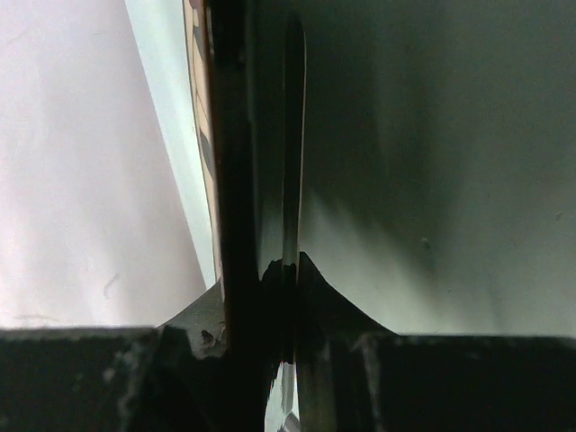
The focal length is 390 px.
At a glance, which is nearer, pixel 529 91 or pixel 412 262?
pixel 529 91

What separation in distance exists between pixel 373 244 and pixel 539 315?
6.0cm

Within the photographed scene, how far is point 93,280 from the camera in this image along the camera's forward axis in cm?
49.7

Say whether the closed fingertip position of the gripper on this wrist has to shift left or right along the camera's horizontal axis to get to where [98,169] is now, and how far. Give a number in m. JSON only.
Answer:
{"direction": "left", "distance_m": 0.239}

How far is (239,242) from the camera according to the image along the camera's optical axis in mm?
67

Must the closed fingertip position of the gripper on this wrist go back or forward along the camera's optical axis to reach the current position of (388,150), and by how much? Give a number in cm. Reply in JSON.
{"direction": "back", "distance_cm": 3.1}

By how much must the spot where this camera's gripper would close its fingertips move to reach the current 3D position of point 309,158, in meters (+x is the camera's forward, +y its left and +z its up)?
(0.013, -0.014, 0.042)

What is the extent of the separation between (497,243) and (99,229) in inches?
19.68

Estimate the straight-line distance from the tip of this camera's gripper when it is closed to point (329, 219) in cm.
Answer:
3.2

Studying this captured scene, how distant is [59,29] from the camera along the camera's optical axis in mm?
463

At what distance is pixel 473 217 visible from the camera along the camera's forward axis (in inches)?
3.85

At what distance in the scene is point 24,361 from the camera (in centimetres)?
3.3

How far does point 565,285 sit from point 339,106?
0.084m

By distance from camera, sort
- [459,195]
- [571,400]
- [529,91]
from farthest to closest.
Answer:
[459,195] > [529,91] > [571,400]

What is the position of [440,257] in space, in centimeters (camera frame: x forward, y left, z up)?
(11.3, -4.4, -1.2)

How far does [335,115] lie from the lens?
0.137 meters

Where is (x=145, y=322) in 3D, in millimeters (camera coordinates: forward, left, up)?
(529, 198, -148)

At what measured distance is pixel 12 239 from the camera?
0.456 metres

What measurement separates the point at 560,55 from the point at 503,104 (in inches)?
0.53

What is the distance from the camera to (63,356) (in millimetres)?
33

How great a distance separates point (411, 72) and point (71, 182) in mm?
487

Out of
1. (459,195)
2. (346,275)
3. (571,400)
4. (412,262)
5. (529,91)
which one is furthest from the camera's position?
(346,275)

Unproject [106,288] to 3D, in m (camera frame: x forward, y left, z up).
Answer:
(0.505, 0.241, -0.096)

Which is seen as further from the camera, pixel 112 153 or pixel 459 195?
pixel 112 153

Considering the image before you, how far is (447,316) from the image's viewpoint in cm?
11.7

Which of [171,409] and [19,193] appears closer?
[171,409]

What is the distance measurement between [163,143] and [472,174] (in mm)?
487
